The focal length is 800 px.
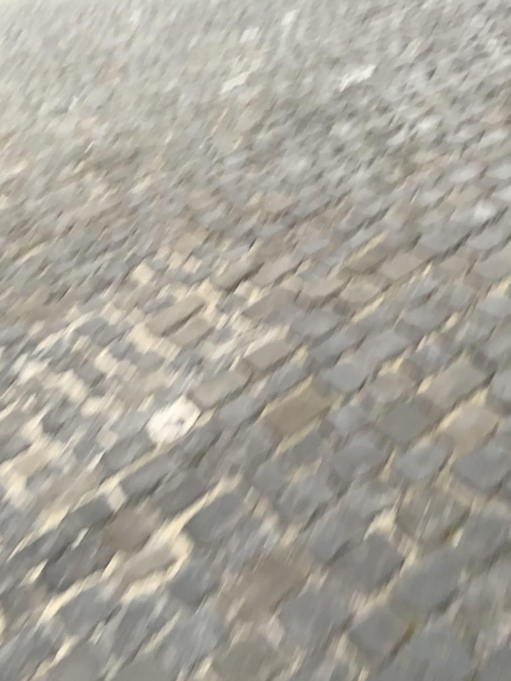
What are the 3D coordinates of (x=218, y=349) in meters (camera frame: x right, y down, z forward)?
(-0.11, 0.03, 2.50)

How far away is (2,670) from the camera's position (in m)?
1.77

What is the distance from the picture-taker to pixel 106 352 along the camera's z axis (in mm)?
2716

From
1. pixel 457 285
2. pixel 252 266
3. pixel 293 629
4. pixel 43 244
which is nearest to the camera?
pixel 293 629

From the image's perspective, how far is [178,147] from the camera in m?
4.18

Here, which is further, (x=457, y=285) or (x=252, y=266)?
(x=252, y=266)

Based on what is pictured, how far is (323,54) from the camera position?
4.87 metres

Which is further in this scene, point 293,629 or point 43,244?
point 43,244

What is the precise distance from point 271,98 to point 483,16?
4.59ft

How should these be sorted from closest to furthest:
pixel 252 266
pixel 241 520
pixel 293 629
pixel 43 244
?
pixel 293 629 → pixel 241 520 → pixel 252 266 → pixel 43 244

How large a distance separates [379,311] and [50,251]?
1738mm

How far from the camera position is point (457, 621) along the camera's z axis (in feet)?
4.97

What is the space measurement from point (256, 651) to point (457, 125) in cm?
243

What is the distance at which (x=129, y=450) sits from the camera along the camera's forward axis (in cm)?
224

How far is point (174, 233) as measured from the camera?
129 inches

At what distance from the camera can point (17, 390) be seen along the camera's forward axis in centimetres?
273

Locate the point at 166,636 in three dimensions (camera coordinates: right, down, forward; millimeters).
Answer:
(-182, 610, 1700)

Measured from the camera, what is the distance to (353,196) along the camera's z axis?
306cm

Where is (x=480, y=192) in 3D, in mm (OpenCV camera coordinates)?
(794, -523, 2772)

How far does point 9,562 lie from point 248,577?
651 millimetres

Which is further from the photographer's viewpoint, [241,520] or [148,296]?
[148,296]

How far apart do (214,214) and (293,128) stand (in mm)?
827

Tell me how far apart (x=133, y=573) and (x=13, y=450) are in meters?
0.76
